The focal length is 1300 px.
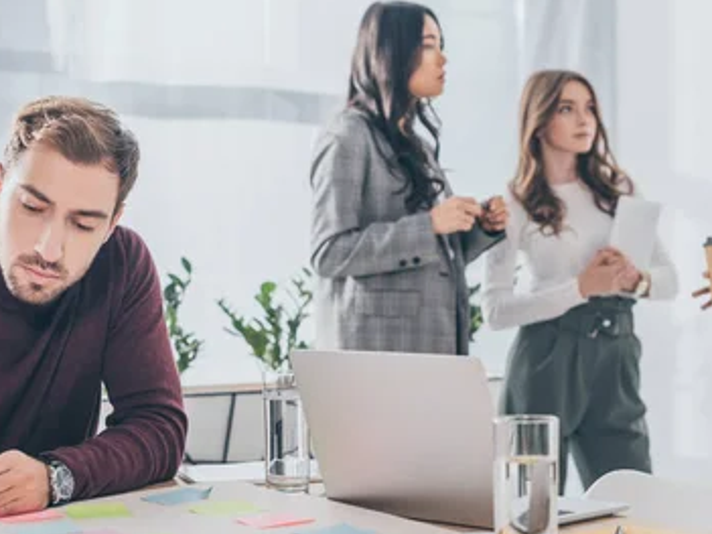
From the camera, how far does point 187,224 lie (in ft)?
12.6

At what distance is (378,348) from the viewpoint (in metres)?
2.88

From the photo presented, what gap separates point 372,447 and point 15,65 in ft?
8.02

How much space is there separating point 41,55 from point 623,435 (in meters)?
1.91

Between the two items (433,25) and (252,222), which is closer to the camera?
(433,25)

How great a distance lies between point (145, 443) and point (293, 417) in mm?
207

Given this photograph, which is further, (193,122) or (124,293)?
(193,122)

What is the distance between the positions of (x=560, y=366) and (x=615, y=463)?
10.9 inches

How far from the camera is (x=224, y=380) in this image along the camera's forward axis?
12.6ft

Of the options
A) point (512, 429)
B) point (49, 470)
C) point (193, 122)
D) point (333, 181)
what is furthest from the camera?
point (193, 122)

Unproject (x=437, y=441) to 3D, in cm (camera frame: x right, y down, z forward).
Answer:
(9, 20, 146)

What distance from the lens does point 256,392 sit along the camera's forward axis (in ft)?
12.2

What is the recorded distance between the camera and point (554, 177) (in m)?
3.26

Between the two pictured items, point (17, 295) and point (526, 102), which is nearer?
point (17, 295)

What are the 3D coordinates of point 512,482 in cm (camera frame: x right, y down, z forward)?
(15, 20, 121)

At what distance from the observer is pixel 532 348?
3161 millimetres

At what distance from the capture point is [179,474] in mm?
1956

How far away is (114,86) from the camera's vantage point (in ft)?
12.4

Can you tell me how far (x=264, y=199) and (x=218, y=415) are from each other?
697mm

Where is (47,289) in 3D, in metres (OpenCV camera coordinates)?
(-0.43, 0.03, 1.82)

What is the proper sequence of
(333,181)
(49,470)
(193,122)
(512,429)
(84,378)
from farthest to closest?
(193,122)
(333,181)
(84,378)
(49,470)
(512,429)

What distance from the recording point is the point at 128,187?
1.91 m

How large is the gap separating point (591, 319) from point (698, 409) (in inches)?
47.6
